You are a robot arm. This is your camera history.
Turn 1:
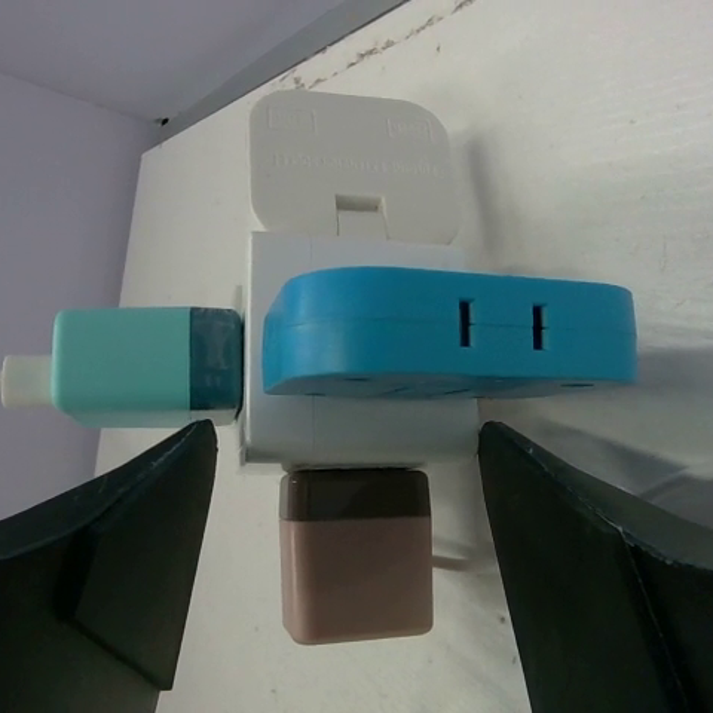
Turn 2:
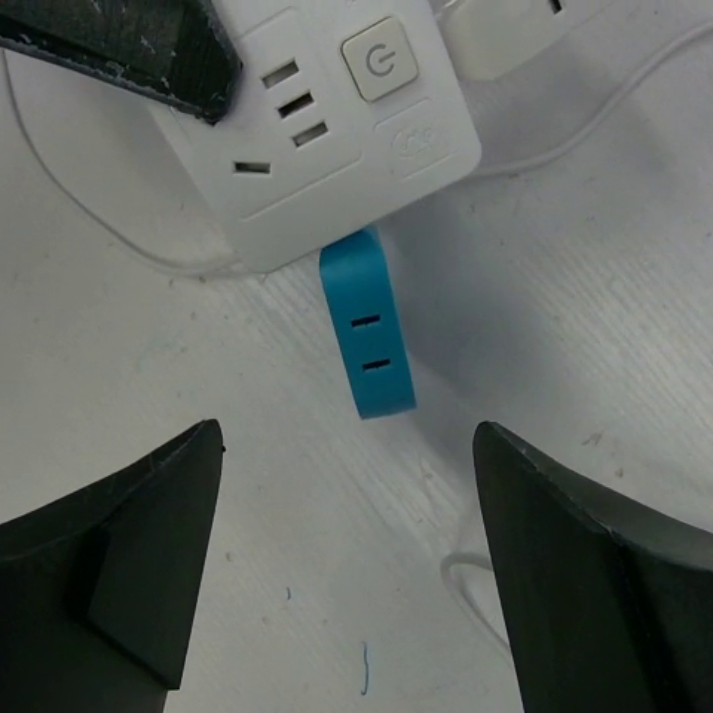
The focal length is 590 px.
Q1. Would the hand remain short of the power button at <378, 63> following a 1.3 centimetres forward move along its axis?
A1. Yes.

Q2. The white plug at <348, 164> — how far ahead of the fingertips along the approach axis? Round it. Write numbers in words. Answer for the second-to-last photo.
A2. Seven centimetres.

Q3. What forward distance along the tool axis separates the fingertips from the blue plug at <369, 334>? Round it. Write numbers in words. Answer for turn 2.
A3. One centimetre.

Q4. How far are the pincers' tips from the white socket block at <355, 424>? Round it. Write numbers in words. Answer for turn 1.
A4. Two centimetres.

